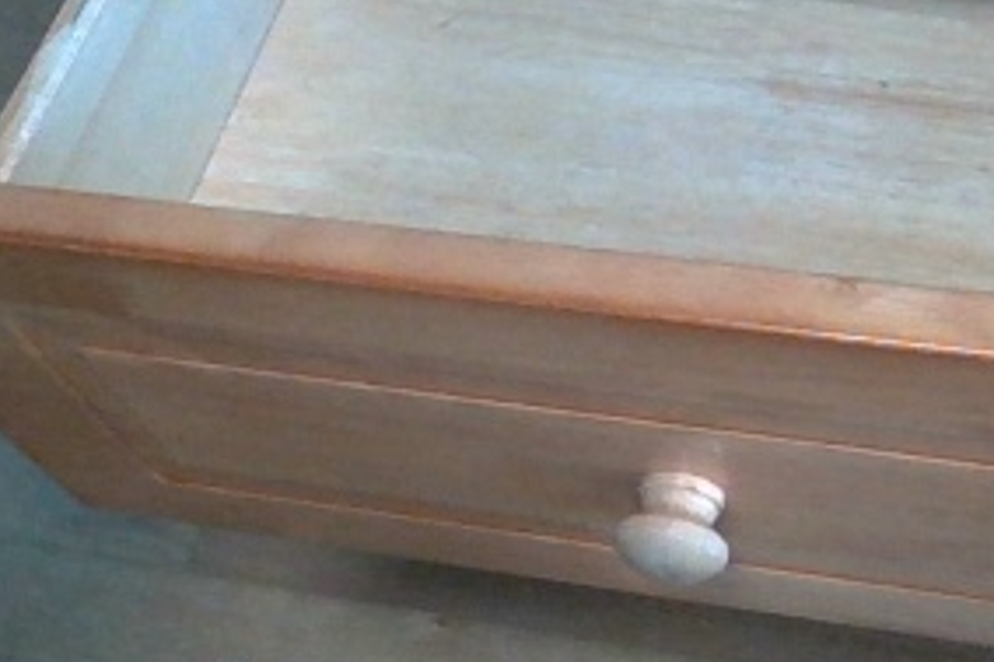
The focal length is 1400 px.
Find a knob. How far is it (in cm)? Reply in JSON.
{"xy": [673, 541], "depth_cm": 29.9}
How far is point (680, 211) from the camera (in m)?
0.394
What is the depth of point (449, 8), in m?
0.435
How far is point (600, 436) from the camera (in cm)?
28.6
